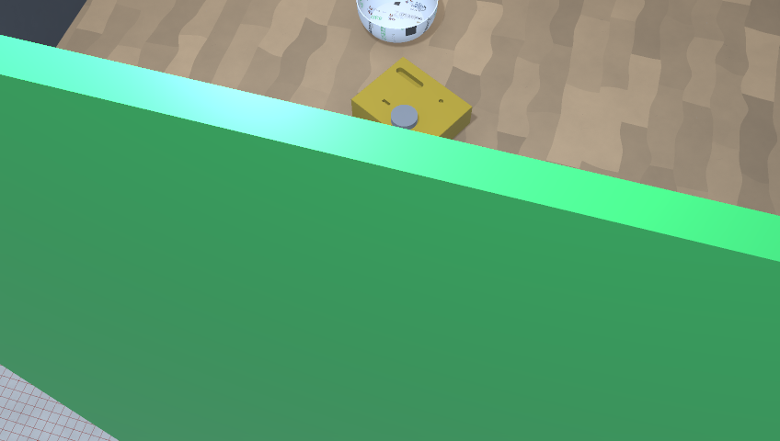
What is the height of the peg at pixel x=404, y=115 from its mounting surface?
0.3 in
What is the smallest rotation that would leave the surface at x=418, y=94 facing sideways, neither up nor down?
90 degrees
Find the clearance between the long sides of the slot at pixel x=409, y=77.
0.4 in
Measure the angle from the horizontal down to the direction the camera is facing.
61 degrees
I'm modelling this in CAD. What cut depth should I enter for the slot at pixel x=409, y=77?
0.3 in
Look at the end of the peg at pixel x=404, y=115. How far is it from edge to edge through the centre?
1.3 in
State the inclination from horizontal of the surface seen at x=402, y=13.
0 degrees
